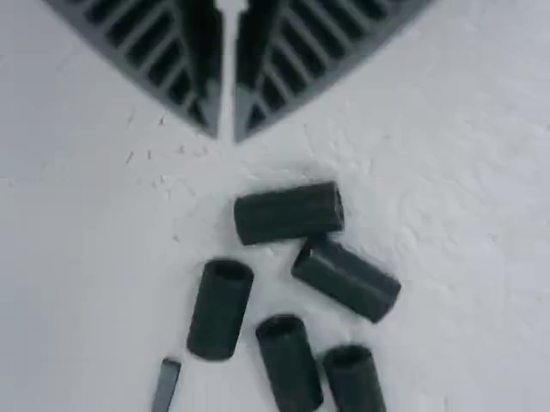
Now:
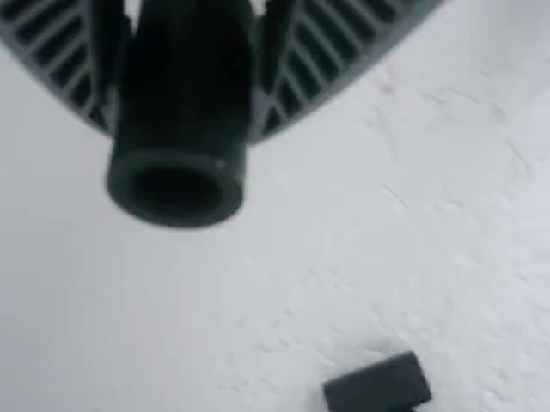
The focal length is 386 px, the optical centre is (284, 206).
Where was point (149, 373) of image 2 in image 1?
out of view
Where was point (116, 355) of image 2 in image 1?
out of view
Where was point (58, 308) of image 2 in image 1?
[59, 384]
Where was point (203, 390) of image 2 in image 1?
out of view
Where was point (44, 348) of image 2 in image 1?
out of view
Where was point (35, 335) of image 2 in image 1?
out of view
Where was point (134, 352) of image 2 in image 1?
out of view
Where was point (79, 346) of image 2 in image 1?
out of view
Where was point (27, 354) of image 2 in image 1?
out of view
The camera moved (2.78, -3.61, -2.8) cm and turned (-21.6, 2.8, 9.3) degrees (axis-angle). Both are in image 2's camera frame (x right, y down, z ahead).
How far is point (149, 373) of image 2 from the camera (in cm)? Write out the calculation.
Match in image 1: out of view, so can't triangulate
Depth ≈ 26.5 cm
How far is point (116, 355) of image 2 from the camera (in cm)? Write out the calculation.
Match in image 1: out of view, so can't triangulate
Depth ≈ 26.6 cm
